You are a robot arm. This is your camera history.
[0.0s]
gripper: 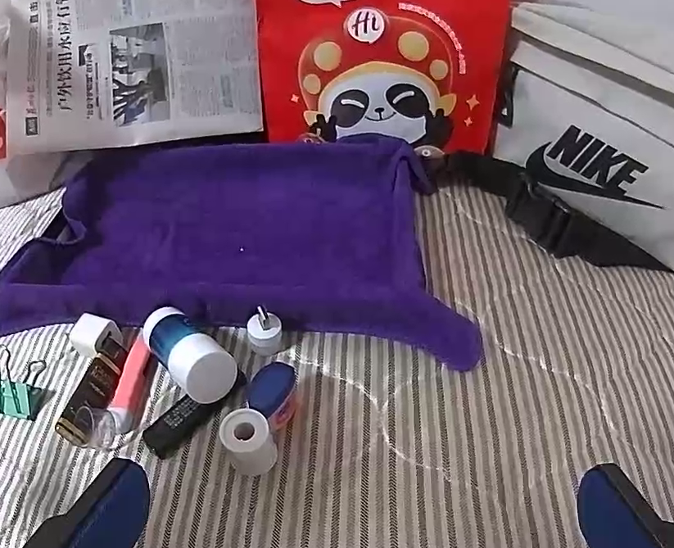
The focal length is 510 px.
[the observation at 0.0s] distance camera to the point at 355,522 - 25.3 cm
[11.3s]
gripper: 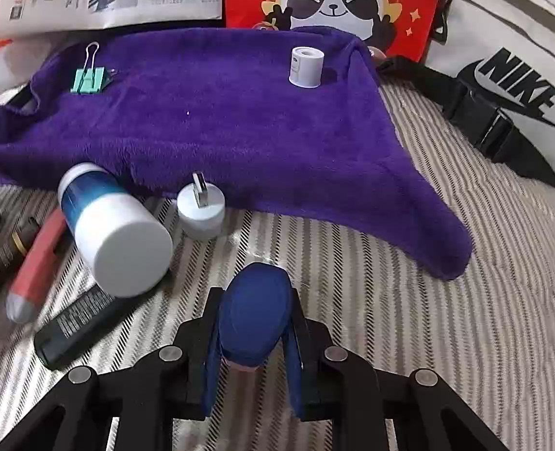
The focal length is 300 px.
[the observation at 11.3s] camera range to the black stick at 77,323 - 10.6 cm
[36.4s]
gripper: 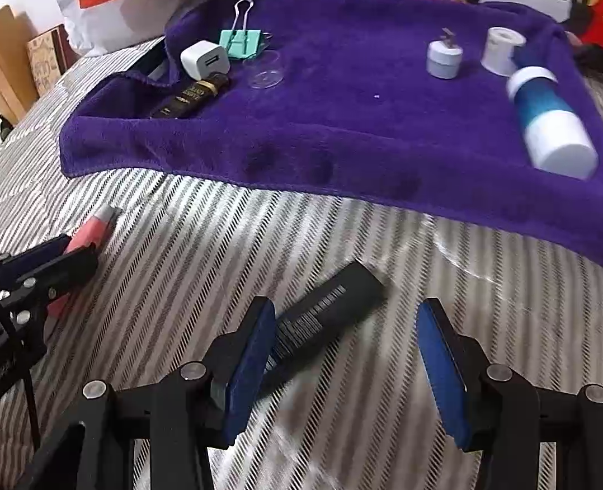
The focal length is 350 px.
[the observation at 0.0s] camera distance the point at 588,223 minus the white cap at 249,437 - 11.6 cm
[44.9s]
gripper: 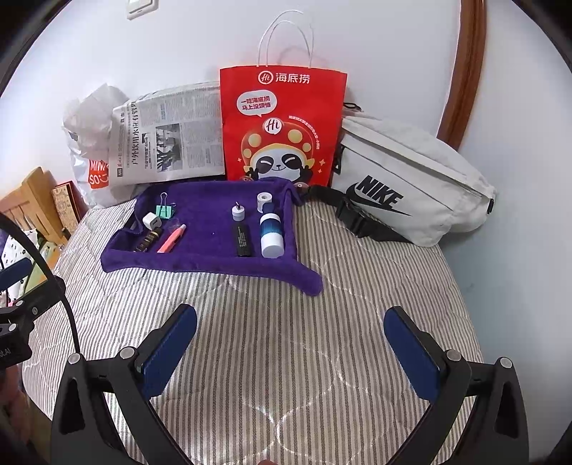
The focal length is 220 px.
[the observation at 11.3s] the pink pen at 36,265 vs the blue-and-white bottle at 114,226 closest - The blue-and-white bottle
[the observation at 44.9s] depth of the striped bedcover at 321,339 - 27.1 cm
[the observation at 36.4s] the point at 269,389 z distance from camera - 12.4 cm
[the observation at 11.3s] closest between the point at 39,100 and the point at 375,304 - The point at 375,304
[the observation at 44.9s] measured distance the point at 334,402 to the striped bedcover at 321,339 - 8.8 cm
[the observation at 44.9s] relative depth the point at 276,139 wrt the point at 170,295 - 9.6 cm
